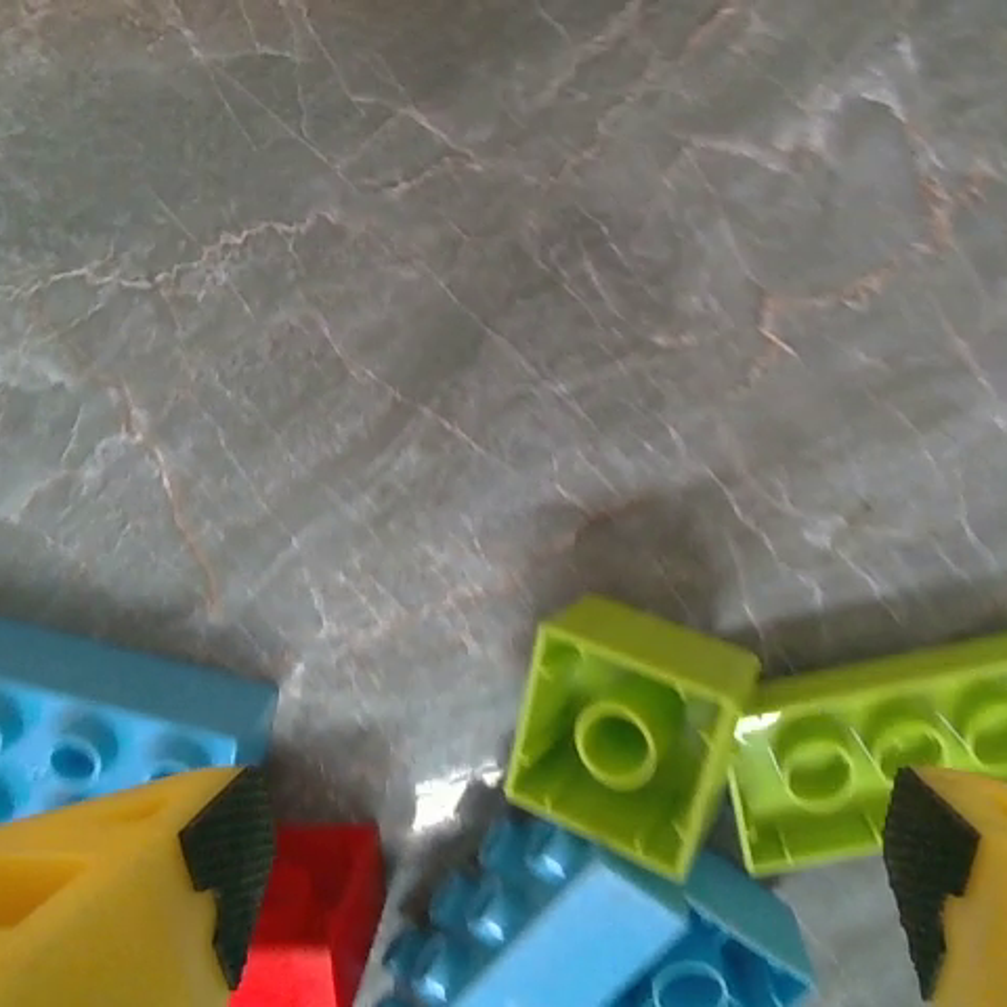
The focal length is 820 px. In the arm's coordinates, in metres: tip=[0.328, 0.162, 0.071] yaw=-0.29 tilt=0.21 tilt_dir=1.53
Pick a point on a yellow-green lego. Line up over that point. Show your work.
Yellow-green lego: at (634, 701)
Where the gripper would land: (589, 654)
Error right in the picture ≈ 0.007 m
Error up in the picture ≈ -0.004 m
Picture right, in the arm's axes = (cos(yaw), sin(yaw)) = (cos(-0.29), sin(-0.29)) = (0.958, -0.286)
Picture up, in the arm's axes = (-sin(yaw), cos(yaw)) = (0.286, 0.958)
Move = error right × picture right + error up × picture up = 0.007 × (0.958, -0.286) + (-0.004) × (0.286, 0.958) = (0.006, -0.006) m
Goal = tip + move = (0.328, 0.162) + (0.006, -0.006) = (0.334, 0.156) m
Length of the move = √(0.006² + (-0.006)²) = 0.008 m
Lined up before moving (within 0.02 m)? 0.008 < 0.02, so yes
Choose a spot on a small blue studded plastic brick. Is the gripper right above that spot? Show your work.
Small blue studded plastic brick: at (554, 924)
Where the gripper would land: (589, 654)
Error right in the picture ≈ -0.005 m
Error up in the picture ≈ -0.040 m
Picture right, in the arm's axes = (cos(yaw), sin(yaw)) = (cos(-0.29), sin(-0.29)) = (0.958, -0.286)
Picture up, in the arm's axes = (-sin(yaw), cos(yaw)) = (0.286, 0.958)
Move = error right × picture right + error up × picture up = -0.005 × (0.958, -0.286) + (-0.040) × (0.286, 0.958) = (-0.016, -0.037) m
Goal = tip + move = (0.328, 0.162) + (-0.016, -0.037) = (0.312, 0.125) m
Length of the move = √((-0.016)² + (-0.037)²) = 0.040 m
Lined up (within 0.02 m)? 0.040 ≥ 0.02, so no
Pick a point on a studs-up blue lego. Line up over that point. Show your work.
Studs-up blue lego: at (24, 718)
Where the gripper would land: (589, 654)
Error right in the picture ≈ -0.093 m
Error up in the picture ≈ -0.011 m
Picture right, in the arm's axes = (cos(yaw), sin(yaw)) = (cos(-0.29), sin(-0.29)) = (0.958, -0.286)
Picture up, in the arm's axes = (-sin(yaw), cos(yaw)) = (0.286, 0.958)
Move = error right × picture right + error up × picture up = -0.093 × (0.958, -0.286) + (-0.011) × (0.286, 0.958) = (-0.092, 0.016) m
Goal = tip + move = (0.328, 0.162) + (-0.092, 0.016) = (0.236, 0.178) m
Length of the move = √((-0.092)² + 0.016²) = 0.093 m
Lined up before moving (within 0.02 m)? 0.093 ≥ 0.02, so no
